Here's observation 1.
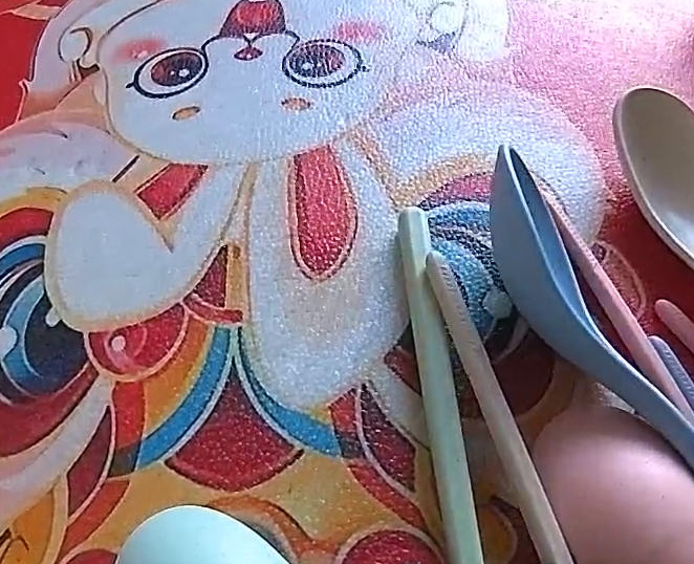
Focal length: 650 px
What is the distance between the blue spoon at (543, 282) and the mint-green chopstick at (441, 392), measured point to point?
3 cm
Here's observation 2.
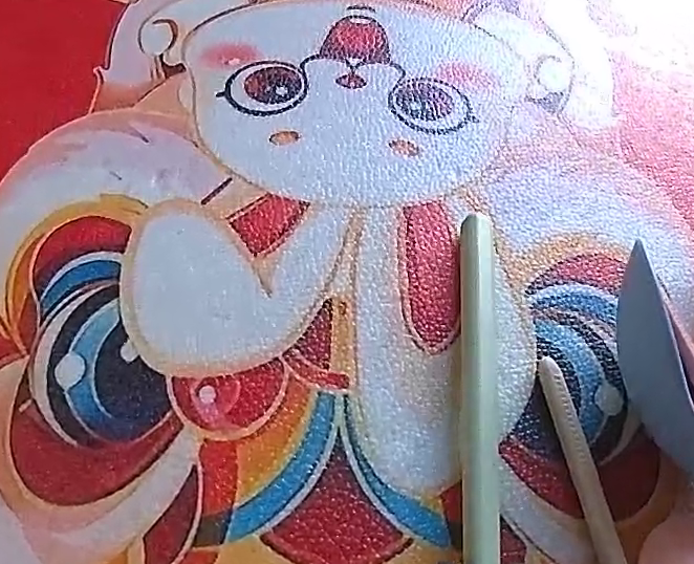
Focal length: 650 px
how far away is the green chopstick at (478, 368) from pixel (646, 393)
About 4 cm, straight-line.
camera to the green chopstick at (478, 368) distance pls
Maybe 15 cm.
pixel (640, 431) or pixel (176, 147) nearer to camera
The nearer one is pixel (640, 431).
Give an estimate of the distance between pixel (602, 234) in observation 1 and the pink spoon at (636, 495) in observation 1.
About 9 cm, straight-line.
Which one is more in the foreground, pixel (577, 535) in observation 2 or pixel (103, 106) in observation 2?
Pixel (577, 535) in observation 2 is the nearer one.
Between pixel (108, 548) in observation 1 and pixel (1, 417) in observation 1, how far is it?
Estimated: 5 cm.
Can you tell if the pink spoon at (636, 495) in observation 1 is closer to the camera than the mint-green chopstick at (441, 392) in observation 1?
yes
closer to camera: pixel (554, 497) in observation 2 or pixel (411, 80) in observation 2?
That's pixel (554, 497) in observation 2.
